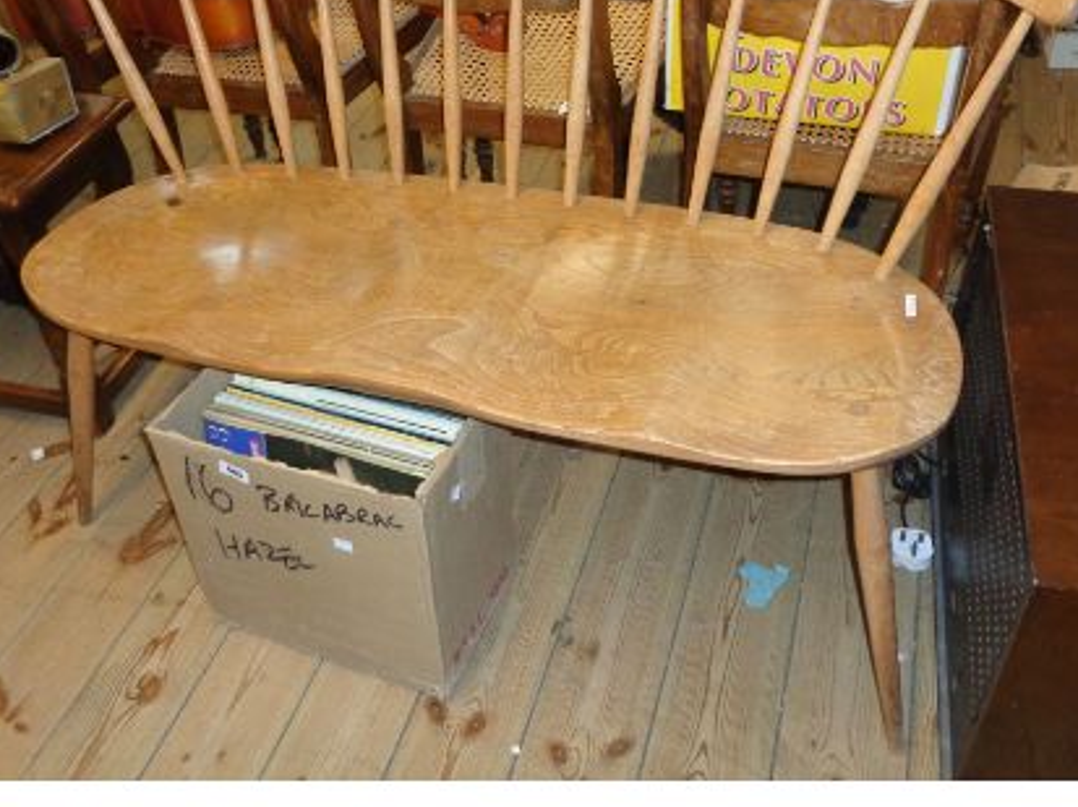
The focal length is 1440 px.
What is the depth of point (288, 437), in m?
1.620
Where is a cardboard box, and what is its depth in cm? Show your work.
Pixel: (345, 547)
Opposite edges: (168, 492), (502, 594)
Size in the image = √((502 - 168)² + (594 - 492)²) = 349 px
Actual size ≈ 39.7 cm
Distance = focal length · actual size / size in the image = 1440 · 39.7 / 349 = 163.8 cm
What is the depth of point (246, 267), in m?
1.662
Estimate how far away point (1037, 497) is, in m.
1.450
